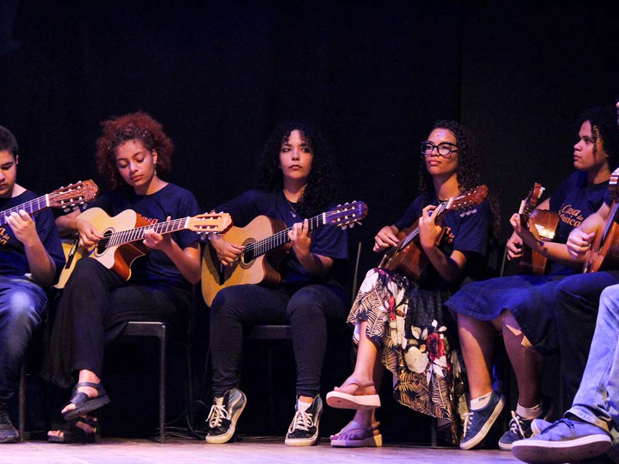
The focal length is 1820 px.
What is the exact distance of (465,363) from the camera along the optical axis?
7689 mm

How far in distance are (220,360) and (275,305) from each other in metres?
0.42

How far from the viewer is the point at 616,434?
18.1 feet

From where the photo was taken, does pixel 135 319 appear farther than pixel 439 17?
No

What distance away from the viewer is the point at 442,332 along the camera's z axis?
7.82 metres

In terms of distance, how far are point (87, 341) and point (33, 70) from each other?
2.26 m

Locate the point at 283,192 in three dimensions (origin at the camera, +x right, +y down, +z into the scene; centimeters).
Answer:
(-13, -20, 905)

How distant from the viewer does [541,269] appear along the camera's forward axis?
7.76 m

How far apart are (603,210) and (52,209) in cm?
334

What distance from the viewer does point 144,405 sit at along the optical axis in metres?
9.19

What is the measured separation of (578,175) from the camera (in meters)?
8.07

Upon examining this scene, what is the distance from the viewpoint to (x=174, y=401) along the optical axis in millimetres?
9308

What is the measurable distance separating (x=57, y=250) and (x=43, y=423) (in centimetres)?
120

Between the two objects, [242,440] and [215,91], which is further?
[215,91]

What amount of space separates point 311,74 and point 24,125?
1501mm

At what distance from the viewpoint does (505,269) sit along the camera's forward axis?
8.76 metres

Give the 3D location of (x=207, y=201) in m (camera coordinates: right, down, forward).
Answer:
(-0.54, -0.16, 9.55)

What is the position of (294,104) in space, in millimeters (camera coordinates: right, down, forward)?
(-79, -670, 9538)

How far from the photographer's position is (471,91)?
9176 mm

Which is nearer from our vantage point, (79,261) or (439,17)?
(79,261)

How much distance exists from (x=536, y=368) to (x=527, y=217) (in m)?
0.69
